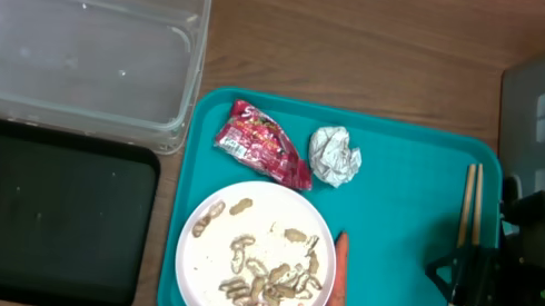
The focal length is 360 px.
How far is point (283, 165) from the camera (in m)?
0.44
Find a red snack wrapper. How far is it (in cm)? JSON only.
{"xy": [251, 137], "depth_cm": 43.6}
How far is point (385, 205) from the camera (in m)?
0.46
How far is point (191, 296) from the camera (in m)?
0.41
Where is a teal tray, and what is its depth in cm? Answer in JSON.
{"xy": [395, 208], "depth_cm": 46.4}
